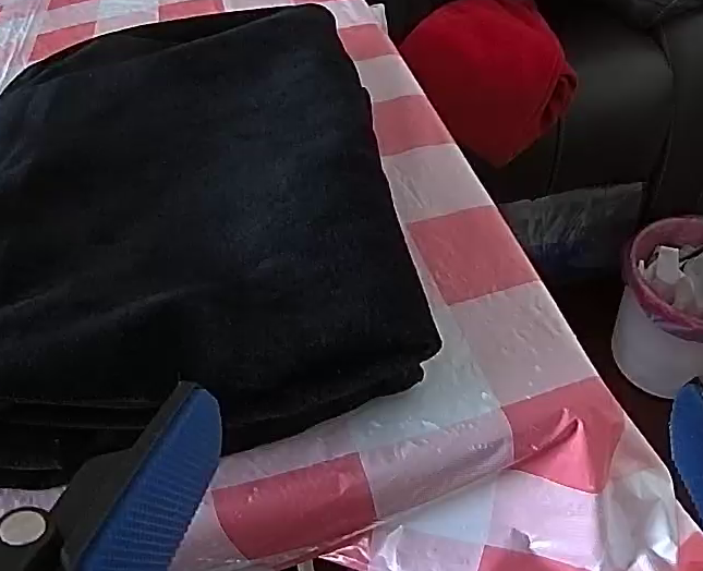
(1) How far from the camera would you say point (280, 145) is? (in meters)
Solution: 0.294
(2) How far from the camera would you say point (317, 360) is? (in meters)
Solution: 0.208
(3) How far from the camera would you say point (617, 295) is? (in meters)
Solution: 1.161
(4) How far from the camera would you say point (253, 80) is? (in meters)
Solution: 0.334
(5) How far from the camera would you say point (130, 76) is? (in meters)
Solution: 0.338
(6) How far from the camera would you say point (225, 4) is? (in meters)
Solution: 0.524
